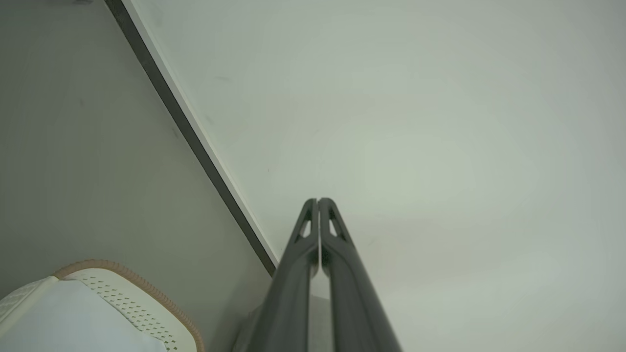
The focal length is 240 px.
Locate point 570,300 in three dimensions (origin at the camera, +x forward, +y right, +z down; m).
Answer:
(0.850, 0.993, 0.442)

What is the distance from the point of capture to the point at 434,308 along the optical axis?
0.961m

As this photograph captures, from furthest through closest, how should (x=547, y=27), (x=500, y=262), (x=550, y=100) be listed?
(x=500, y=262) > (x=550, y=100) > (x=547, y=27)

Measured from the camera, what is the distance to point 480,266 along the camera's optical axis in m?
0.817

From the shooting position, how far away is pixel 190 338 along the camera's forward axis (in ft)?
1.363

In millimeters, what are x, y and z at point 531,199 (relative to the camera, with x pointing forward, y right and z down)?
(668, 636, 37)

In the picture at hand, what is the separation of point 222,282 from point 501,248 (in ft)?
2.965

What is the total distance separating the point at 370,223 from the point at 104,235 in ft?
2.234

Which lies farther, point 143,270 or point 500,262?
point 500,262

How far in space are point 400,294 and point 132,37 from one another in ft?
3.910

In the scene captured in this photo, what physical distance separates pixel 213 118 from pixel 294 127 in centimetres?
23.1

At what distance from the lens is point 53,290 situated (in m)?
0.304

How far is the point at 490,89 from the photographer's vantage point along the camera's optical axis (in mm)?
544

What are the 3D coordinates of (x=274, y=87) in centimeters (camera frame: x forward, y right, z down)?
(59.9, -9.8, -25.1)

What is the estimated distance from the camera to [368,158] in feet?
2.192

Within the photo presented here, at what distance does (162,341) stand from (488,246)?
927mm

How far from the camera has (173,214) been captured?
608 millimetres

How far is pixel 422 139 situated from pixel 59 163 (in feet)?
2.546

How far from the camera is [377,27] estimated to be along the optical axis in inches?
20.12

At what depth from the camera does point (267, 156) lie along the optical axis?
0.702 metres

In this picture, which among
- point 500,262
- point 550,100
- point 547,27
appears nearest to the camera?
point 547,27

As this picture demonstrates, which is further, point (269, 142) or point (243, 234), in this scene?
point (243, 234)
